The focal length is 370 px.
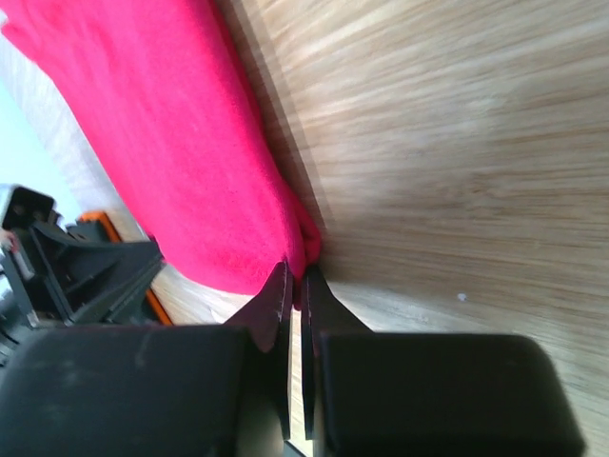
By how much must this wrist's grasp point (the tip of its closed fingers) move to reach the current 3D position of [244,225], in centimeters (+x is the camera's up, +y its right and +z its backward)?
(1.9, -2.3, -0.5)

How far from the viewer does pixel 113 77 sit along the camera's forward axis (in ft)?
0.584

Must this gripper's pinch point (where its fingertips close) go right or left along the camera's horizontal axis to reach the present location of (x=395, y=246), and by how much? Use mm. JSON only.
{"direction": "right", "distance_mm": 29}

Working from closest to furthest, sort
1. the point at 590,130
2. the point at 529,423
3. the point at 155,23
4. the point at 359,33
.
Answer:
the point at 529,423, the point at 590,130, the point at 359,33, the point at 155,23

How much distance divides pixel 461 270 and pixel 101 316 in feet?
0.906

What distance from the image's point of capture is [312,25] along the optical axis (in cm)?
9.2

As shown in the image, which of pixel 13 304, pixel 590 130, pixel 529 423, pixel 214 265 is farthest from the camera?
pixel 13 304

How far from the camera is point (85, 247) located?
0.296 meters

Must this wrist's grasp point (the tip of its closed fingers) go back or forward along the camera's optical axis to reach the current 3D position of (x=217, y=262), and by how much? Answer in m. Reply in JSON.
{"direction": "forward", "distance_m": 0.045}

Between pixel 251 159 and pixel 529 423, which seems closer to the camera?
pixel 529 423

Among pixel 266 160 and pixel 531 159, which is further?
pixel 266 160

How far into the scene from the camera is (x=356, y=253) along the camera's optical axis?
0.126m

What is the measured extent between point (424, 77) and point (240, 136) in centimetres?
6.7

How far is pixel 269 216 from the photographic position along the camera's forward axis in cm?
13.5

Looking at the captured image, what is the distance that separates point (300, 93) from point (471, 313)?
78mm

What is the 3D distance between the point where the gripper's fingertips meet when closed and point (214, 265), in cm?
6.8

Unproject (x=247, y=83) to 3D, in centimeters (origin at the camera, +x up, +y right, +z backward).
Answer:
(4.7, -1.9, -12.1)

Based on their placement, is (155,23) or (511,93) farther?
(155,23)

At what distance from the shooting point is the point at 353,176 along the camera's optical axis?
10.8cm

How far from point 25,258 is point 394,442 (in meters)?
0.338

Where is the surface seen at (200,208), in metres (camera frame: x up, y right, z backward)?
(0.009, -0.051, -0.179)

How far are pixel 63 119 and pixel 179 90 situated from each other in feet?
0.981

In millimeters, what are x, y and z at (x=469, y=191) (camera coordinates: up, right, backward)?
(8, 37, -83)

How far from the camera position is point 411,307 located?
11.8cm

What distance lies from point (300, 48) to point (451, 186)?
5.3 centimetres

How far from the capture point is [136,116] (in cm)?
18.2

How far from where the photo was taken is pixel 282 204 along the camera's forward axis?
128mm
